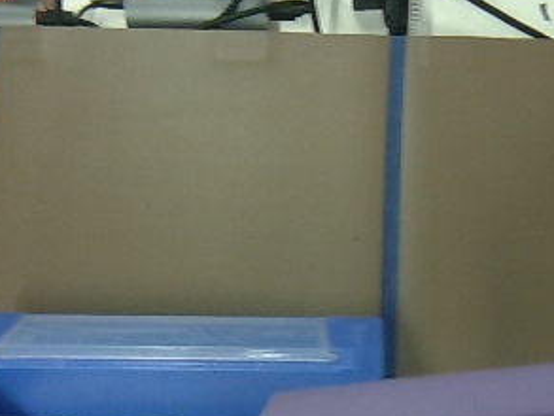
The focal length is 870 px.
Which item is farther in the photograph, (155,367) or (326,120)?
(326,120)

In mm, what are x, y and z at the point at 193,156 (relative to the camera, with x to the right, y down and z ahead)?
(-46, -29, 514)

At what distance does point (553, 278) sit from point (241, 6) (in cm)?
27.1

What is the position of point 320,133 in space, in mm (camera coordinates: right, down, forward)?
(25, -43, 512)

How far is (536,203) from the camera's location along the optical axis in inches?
18.97

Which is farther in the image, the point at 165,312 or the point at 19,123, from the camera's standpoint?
the point at 19,123

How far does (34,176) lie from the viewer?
0.517 m

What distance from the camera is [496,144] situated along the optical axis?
0.498 metres

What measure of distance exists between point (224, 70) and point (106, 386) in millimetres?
209

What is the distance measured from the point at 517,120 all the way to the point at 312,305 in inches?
6.36

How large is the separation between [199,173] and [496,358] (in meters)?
0.196

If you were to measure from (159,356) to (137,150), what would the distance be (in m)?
0.156

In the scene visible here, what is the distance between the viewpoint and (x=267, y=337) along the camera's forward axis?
40.9 centimetres

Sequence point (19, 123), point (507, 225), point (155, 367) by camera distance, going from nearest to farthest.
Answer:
point (155, 367) < point (507, 225) < point (19, 123)

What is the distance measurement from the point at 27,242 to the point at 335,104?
18.9 cm

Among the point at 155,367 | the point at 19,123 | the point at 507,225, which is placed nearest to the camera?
the point at 155,367

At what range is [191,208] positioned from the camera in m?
0.501

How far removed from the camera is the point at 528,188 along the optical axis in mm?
486

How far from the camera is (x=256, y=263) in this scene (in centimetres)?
48.5

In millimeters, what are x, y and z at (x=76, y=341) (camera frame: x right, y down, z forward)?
(-91, 61, 408)

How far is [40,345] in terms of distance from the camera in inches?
15.99

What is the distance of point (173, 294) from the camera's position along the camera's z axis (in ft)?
1.583

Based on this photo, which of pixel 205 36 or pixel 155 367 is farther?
pixel 205 36
